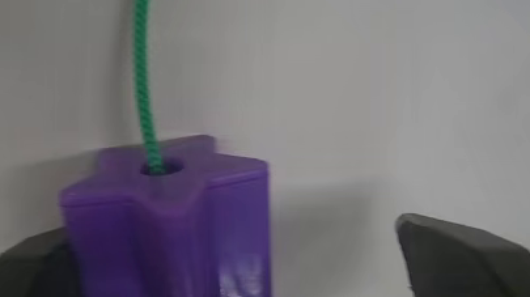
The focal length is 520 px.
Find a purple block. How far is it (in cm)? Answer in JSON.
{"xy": [172, 247], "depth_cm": 7.7}
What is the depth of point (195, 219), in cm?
7.7
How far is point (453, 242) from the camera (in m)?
0.08
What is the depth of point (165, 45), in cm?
8.9
